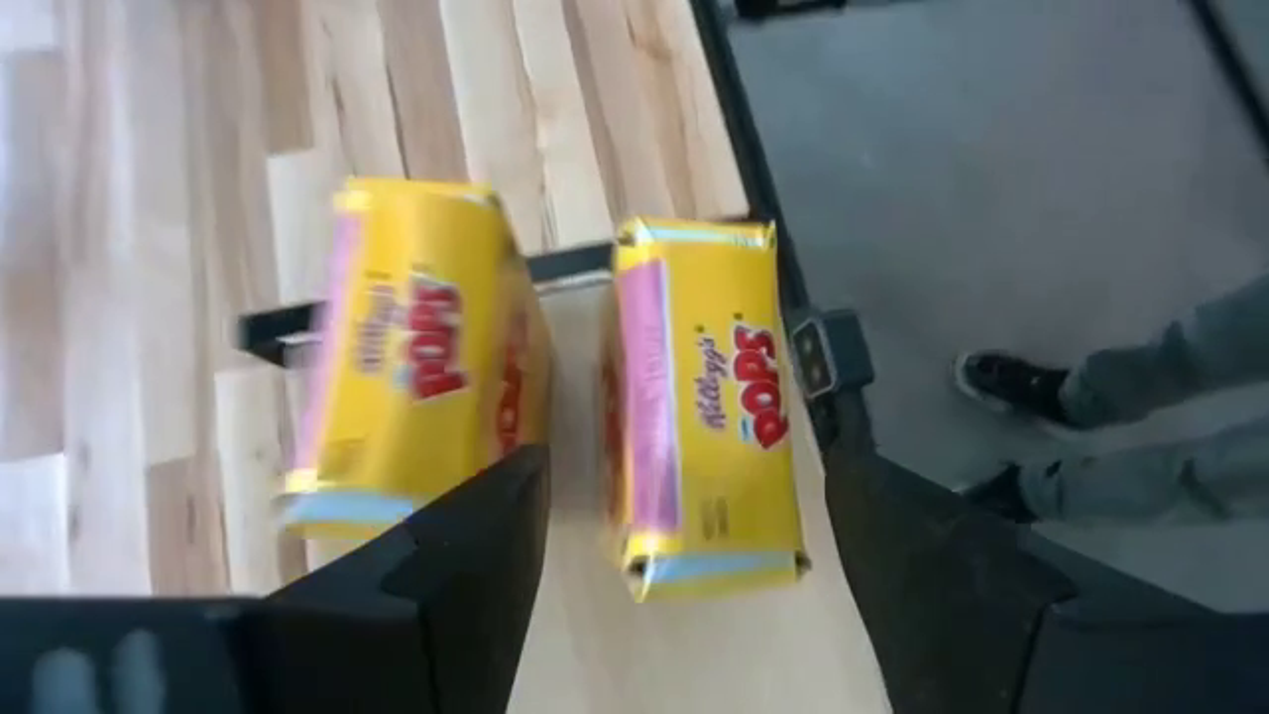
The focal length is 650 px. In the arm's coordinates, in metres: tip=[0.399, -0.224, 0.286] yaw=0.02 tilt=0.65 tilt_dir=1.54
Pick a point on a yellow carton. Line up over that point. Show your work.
Yellow carton: pixel (433, 359)
Spot straight below the gripper: (639, 537)
Error right in the picture ≈ -0.051 m
Error up in the picture ≈ 0.024 m
Picture right, in the arm's axes = (cos(yaw), sin(yaw)) = (cos(0.02), sin(0.02)) = (1.000, 0.020)
Picture up, in the arm's axes = (-sin(yaw), cos(yaw)) = (-0.020, 1.000)
Move = error right × picture right + error up × picture up = -0.051 × (1.000, 0.020) + 0.024 × (-0.020, 1.000) = (-0.051, 0.023) m
Target = tip + move = (0.399, -0.224) + (-0.051, 0.023) = (0.348, -0.201) m
Distance to move = √((-0.051)² + 0.023²) = 0.056 m
Lined up before moving (within 0.02 m)? 0.056 ≥ 0.02, so no
